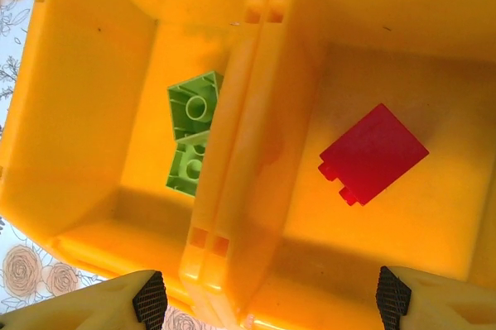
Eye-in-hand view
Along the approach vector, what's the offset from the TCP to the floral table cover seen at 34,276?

11.7 cm from the fingertips.

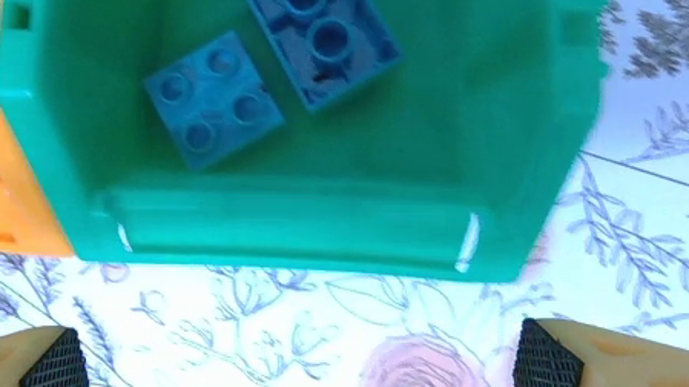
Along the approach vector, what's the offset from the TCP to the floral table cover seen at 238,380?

6.9 cm from the fingertips.

